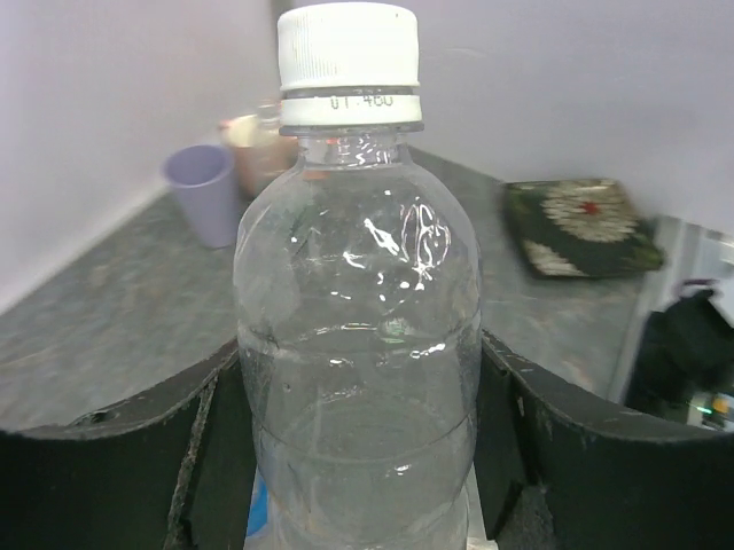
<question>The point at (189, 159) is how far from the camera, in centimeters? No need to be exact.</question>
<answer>60</answer>
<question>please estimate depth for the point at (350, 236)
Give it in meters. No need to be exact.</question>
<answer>0.09</answer>
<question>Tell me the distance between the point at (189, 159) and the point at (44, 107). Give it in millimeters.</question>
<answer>179</answer>
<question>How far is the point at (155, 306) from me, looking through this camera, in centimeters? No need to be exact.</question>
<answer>59</answer>
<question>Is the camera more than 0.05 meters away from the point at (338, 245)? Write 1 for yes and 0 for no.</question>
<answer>1</answer>
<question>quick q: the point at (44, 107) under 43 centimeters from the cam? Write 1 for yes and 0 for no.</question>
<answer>0</answer>
